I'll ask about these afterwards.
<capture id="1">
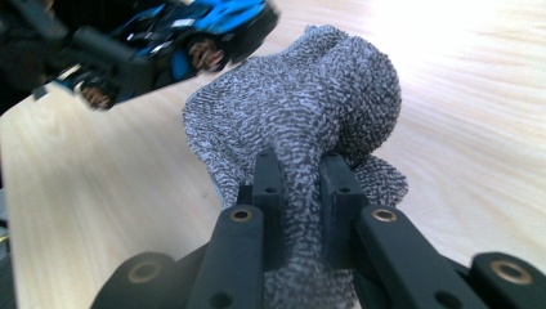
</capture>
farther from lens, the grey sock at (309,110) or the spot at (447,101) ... spot at (447,101)
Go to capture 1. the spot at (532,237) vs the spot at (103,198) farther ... spot at (103,198)
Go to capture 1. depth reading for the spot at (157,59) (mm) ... 148
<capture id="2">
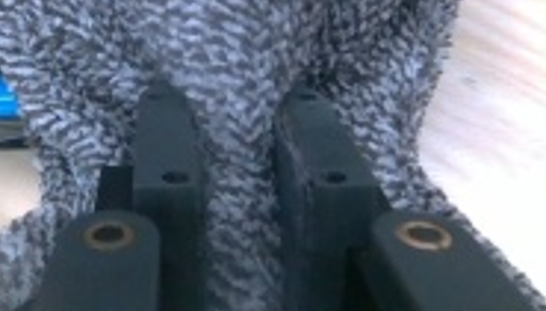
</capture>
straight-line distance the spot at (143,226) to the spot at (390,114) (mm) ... 54
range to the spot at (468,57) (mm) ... 153
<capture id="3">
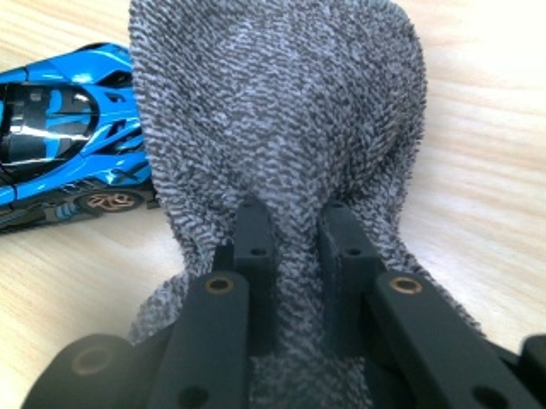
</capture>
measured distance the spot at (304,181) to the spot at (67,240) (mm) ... 102
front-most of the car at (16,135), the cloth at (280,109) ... cloth
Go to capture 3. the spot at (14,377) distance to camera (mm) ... 125
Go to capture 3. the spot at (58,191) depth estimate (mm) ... 126
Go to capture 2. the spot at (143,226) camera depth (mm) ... 71
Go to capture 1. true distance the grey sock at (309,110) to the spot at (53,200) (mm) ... 290
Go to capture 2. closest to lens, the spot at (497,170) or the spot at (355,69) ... spot at (355,69)
